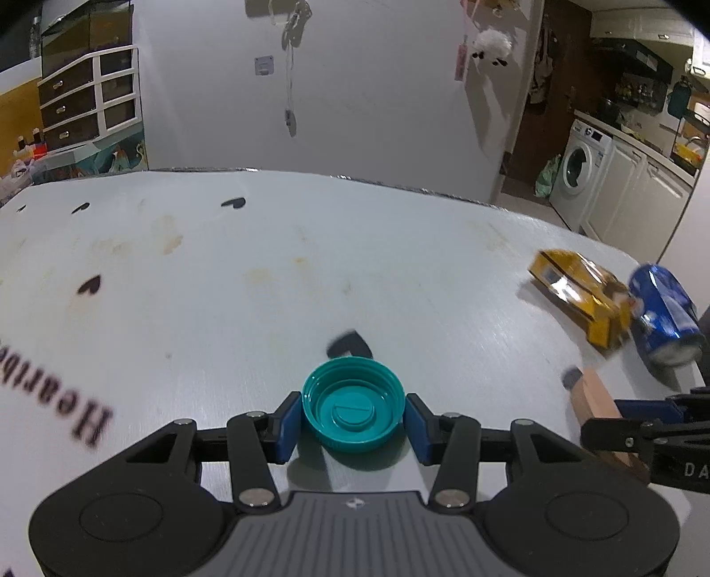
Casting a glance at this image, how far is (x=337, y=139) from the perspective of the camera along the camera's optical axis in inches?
31.80

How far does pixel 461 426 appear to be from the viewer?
98 mm

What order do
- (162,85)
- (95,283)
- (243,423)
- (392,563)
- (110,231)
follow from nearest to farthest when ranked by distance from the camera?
(392,563)
(243,423)
(95,283)
(110,231)
(162,85)

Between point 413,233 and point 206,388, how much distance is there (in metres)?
0.225

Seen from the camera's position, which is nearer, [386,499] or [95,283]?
[386,499]

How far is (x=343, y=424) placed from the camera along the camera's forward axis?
0.490ft

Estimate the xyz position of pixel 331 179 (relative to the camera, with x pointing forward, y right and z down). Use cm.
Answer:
(37.5, -2.7, -17.5)

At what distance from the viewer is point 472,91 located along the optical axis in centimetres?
63.9

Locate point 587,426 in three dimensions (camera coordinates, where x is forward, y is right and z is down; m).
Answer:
(0.151, 0.136, 0.060)

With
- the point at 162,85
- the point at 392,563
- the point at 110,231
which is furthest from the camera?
the point at 162,85

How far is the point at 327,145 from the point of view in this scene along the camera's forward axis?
82.3 centimetres

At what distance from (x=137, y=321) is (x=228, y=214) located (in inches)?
6.09

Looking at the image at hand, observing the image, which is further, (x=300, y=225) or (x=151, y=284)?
(x=300, y=225)

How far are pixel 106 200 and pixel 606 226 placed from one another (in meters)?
2.379

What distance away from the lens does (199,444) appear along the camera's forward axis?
0.295 ft

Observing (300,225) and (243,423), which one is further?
(300,225)

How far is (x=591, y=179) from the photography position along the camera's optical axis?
173.0 cm

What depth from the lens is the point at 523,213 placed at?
2.143 metres

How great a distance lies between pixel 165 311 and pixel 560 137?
3.203 m

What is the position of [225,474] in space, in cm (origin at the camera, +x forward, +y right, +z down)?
(14.0, -6.2, 7.3)

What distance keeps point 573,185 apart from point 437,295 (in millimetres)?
2576

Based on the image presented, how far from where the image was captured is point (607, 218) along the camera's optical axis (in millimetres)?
1586

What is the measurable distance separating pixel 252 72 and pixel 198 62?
19.1 cm
